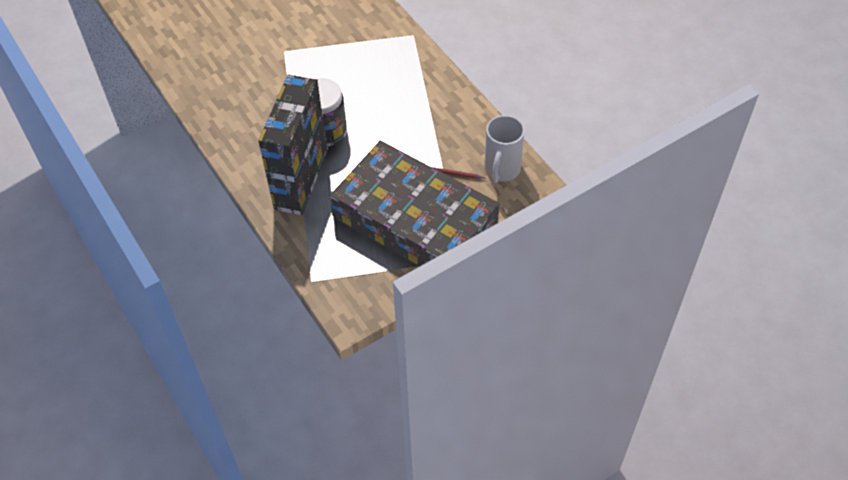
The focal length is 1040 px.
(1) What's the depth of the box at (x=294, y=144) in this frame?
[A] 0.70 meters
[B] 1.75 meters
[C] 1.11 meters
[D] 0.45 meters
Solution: [B] 1.75 meters
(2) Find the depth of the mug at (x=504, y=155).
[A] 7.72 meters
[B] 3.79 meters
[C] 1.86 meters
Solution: [C] 1.86 meters
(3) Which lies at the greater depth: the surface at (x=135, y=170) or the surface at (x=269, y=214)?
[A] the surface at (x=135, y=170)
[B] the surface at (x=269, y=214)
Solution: [A] the surface at (x=135, y=170)
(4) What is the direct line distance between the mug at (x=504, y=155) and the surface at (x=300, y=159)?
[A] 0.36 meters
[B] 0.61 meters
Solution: [A] 0.36 meters
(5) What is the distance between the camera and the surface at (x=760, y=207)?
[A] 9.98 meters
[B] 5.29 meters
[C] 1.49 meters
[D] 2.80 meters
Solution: [D] 2.80 meters
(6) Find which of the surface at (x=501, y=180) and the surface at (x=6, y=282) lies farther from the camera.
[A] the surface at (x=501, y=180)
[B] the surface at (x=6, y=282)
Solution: [B] the surface at (x=6, y=282)
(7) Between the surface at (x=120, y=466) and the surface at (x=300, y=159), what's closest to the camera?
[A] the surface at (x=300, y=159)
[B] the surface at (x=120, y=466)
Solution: [A] the surface at (x=300, y=159)
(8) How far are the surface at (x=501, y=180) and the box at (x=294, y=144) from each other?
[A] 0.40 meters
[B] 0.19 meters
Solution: [A] 0.40 meters
